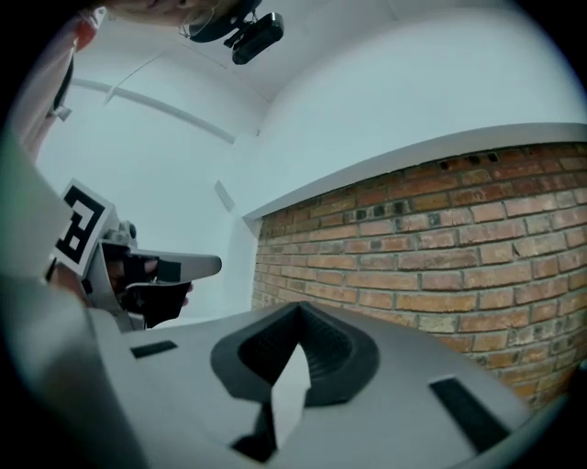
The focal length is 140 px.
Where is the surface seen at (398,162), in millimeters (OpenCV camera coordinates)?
(305, -212, 342)

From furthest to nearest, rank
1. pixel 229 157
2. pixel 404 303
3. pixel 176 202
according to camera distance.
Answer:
1. pixel 229 157
2. pixel 176 202
3. pixel 404 303

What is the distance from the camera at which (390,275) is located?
1.218ft

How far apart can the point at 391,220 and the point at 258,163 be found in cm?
97.1

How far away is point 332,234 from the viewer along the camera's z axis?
0.56 meters

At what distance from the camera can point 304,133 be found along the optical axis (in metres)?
0.62

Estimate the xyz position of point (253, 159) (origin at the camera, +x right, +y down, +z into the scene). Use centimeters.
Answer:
(-38.4, -62.6, 109.0)

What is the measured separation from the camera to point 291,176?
2.002ft

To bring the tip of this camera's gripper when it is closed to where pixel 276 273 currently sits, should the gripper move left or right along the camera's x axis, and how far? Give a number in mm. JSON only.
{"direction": "left", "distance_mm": 114}

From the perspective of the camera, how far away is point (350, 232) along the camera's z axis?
50.7cm

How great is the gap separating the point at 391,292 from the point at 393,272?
0.204 ft

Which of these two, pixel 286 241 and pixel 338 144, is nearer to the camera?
pixel 338 144

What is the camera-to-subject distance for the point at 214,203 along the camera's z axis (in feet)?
3.10

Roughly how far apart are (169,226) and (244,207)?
530 mm

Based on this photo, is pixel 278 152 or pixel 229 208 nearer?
pixel 278 152

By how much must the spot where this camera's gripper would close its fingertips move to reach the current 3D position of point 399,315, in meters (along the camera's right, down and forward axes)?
(0.303, 0.192, 0.210)

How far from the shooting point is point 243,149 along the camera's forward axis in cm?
112.4

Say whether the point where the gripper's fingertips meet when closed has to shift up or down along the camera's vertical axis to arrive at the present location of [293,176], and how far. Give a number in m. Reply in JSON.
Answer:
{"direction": "up", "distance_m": 0.304}

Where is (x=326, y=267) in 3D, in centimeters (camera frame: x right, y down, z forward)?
(11.4, 14.6, 54.8)

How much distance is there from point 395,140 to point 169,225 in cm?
120.2

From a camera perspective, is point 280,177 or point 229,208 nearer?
point 280,177

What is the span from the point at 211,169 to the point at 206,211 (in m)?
0.35

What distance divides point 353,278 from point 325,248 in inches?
6.70

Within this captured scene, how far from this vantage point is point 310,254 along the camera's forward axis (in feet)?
2.04

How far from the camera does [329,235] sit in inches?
22.52

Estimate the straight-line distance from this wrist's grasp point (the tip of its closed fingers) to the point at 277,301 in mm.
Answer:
679

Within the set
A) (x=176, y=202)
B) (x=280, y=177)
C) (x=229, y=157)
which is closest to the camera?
(x=280, y=177)
